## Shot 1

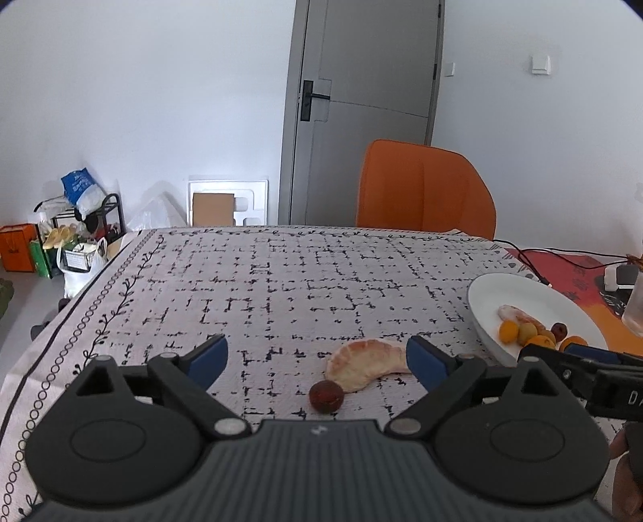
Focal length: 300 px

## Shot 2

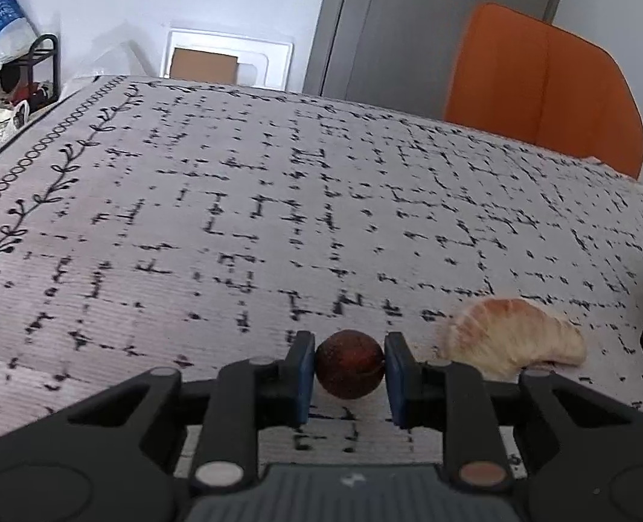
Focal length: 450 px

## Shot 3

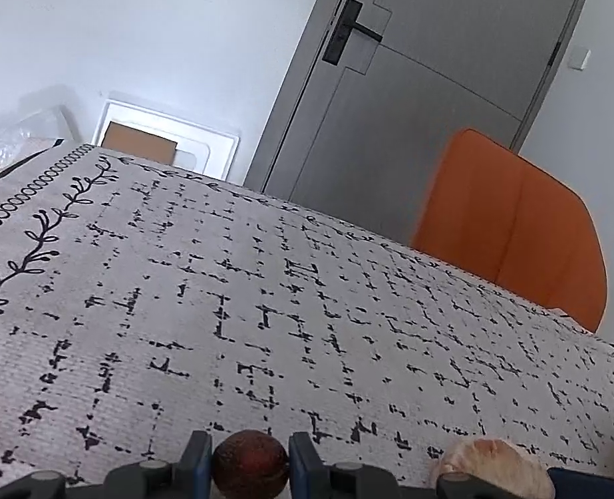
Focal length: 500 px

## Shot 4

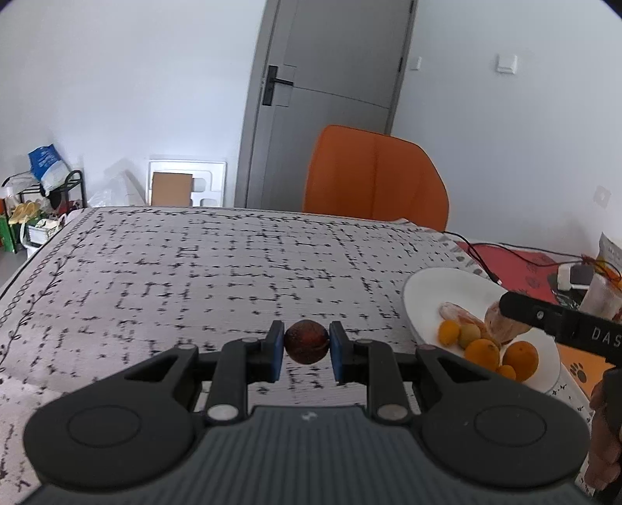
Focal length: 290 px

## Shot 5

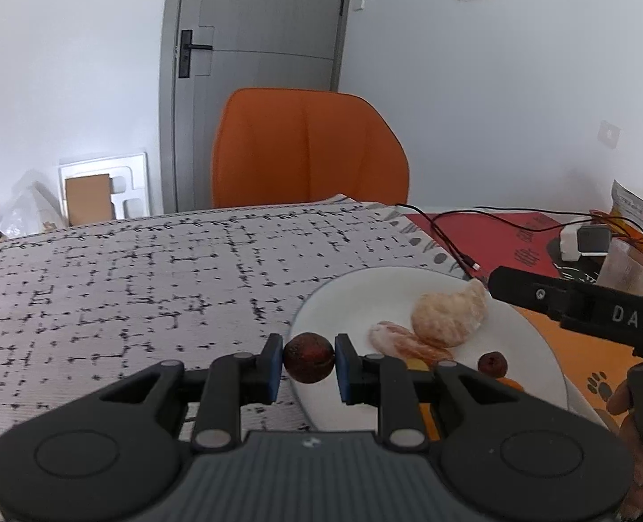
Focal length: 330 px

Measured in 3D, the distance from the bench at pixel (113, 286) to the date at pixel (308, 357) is 9.1 in.
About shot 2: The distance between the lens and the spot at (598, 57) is 27.2 in.
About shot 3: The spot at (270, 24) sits 58.2 in from the camera.
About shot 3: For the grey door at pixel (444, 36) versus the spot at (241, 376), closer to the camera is the spot at (241, 376).
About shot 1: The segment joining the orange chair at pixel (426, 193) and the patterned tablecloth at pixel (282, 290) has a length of 24.9 in.
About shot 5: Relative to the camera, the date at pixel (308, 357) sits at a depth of 5.0 in.
